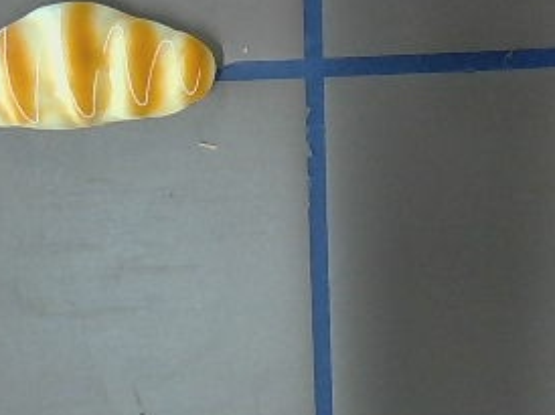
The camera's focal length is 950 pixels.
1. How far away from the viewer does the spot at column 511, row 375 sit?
around 20.6 in
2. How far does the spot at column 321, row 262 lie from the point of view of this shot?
around 20.2 in
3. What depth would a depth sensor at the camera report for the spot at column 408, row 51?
around 19.3 in
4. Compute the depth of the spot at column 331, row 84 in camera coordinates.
around 19.4 in
